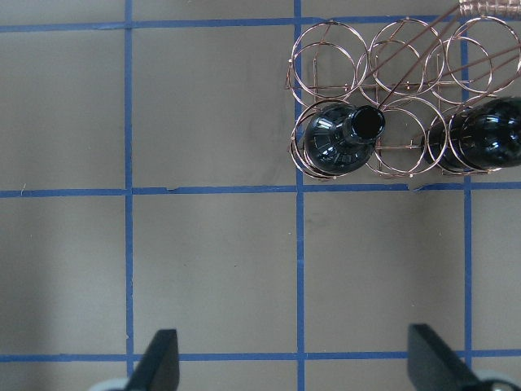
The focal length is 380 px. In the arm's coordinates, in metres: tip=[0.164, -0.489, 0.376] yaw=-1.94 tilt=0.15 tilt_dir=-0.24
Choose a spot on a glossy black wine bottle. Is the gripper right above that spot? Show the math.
Glossy black wine bottle: at (343, 132)
Spot straight below the gripper: (277, 249)
Offset right in the image: about 0.053 m
Offset up in the image: about 0.118 m
Image right, in the arm's axes = (cos(yaw), sin(yaw)) = (cos(-1.94), sin(-1.94)) = (-0.361, -0.933)
Image up, in the arm's axes = (-sin(yaw), cos(yaw)) = (0.933, -0.361)
Move = offset right * image right + offset up * image up = 0.053 * (-0.361, -0.933) + 0.118 * (0.933, -0.361) = (0.091, -0.092) m
Target = tip + move = (0.164, -0.489) + (0.091, -0.092) = (0.255, -0.581) m
Distance to move = sqrt(0.091^2 + (-0.092)^2) = 0.129 m
Lined up (within 0.02 m)? 0.129 >= 0.02, so no
